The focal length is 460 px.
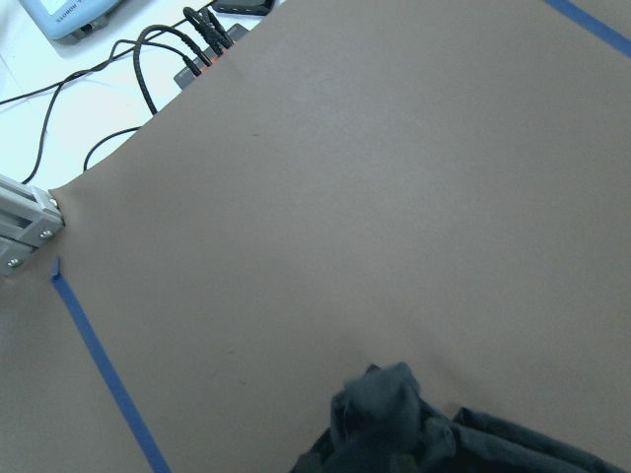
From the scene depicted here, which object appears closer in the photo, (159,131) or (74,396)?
(74,396)

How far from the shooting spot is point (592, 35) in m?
0.299

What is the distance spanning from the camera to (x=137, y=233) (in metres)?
0.341

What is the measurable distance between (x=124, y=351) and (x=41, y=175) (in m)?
0.317

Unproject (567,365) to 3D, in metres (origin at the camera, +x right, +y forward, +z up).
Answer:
(0.136, 0.247, -0.071)

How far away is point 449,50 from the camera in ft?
1.058

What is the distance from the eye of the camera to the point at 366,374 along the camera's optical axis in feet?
0.806

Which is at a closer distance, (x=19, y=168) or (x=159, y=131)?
(x=159, y=131)

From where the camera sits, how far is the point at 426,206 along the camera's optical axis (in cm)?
29.3

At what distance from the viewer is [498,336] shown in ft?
0.854

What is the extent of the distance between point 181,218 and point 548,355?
0.835 ft

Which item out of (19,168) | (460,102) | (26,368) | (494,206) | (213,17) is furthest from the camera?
(19,168)

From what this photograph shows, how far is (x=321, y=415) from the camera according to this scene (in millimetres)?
269

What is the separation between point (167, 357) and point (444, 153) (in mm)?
229

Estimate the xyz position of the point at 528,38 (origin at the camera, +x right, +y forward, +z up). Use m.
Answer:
(0.145, 0.310, 0.134)

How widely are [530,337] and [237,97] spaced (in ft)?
0.871

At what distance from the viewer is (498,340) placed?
10.22 inches

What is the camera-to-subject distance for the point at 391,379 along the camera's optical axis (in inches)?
9.06

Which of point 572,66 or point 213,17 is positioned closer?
point 572,66

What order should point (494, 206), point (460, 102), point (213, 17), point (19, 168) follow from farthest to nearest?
1. point (19, 168)
2. point (213, 17)
3. point (460, 102)
4. point (494, 206)

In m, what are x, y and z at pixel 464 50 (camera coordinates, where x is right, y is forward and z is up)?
(0.104, 0.319, 0.129)

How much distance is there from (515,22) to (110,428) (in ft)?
1.277

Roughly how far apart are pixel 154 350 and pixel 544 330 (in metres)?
0.246
